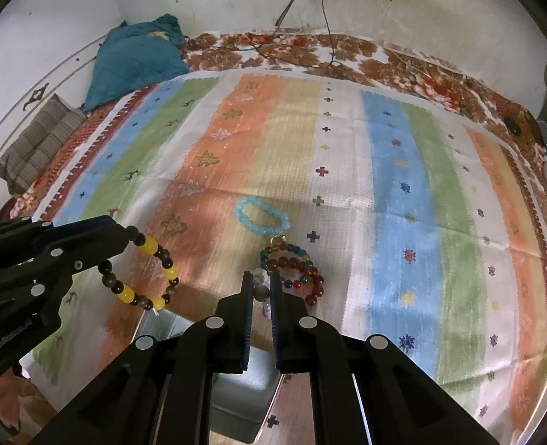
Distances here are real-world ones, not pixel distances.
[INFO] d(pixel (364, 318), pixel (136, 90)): 33.1 inches
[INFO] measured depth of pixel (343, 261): 10.3 inches
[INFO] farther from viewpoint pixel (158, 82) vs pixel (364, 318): pixel (158, 82)
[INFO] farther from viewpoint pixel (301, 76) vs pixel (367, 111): pixel (301, 76)
